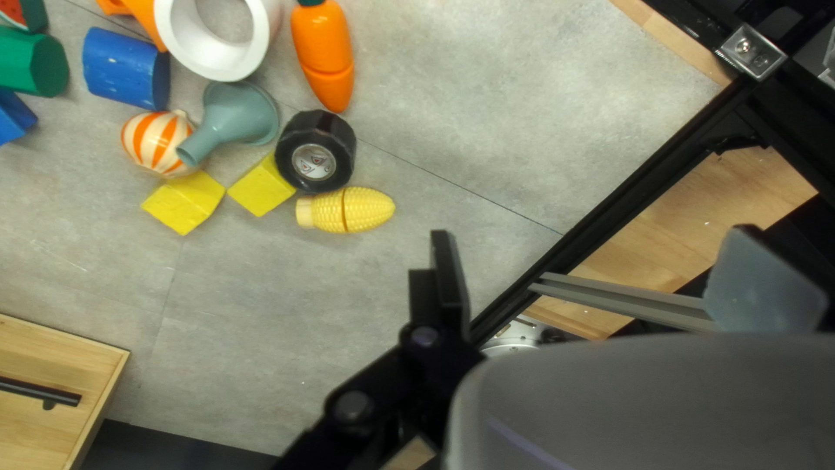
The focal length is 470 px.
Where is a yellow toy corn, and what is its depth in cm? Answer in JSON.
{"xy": [346, 210], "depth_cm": 36.2}
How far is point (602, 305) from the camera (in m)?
0.340
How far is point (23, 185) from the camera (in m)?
0.393
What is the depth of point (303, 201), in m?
0.371
